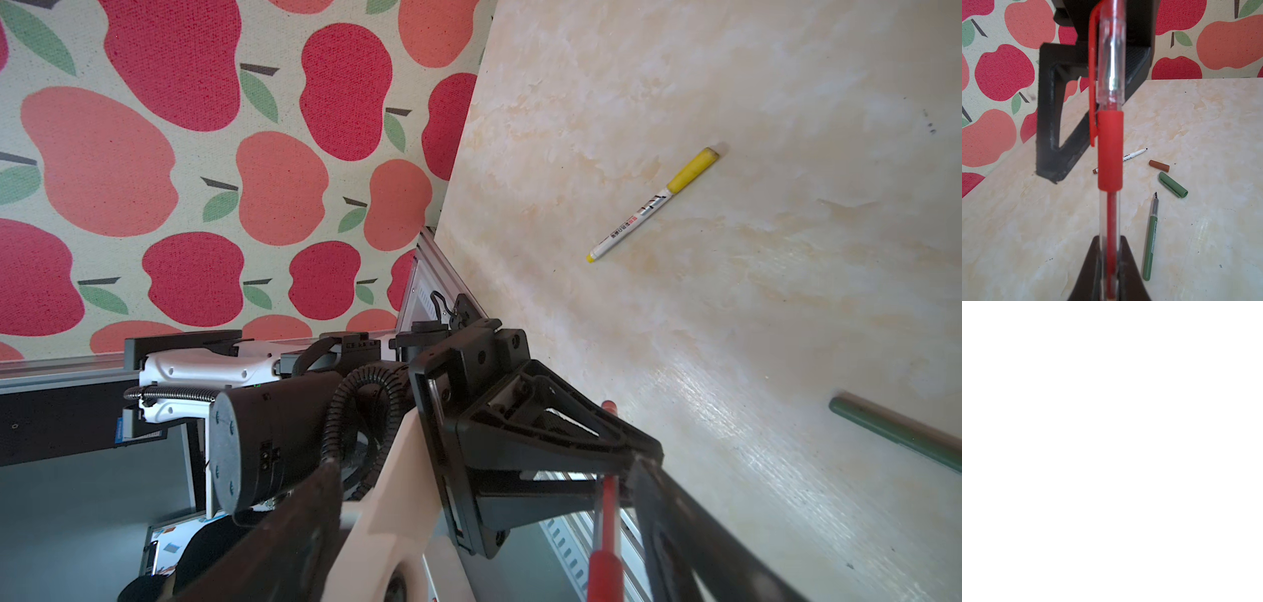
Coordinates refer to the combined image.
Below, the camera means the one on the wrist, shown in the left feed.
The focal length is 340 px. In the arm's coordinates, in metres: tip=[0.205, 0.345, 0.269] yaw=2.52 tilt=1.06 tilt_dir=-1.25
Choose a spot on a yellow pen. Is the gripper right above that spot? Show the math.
Yellow pen: at (652, 206)
Spot straight below the gripper: (774, 375)
Offset right in the picture ≈ -0.078 m
Offset up in the picture ≈ 0.133 m
Picture right, in the arm's axes = (cos(yaw), sin(yaw)) = (cos(2.52), sin(2.52)) = (-0.813, 0.582)
Picture up, in the arm's axes = (-sin(yaw), cos(yaw)) = (-0.582, -0.813)
Move = offset right × picture right + offset up × picture up = -0.078 × (-0.813, 0.582) + 0.133 × (-0.582, -0.813) = (-0.014, -0.154) m
New position = tip + move = (0.205, 0.345) + (-0.014, -0.154) = (0.191, 0.191) m
Distance to move = √((-0.014)² + (-0.154)²) = 0.155 m
Lined up (within 0.02 m)? 0.155 ≥ 0.02, so no
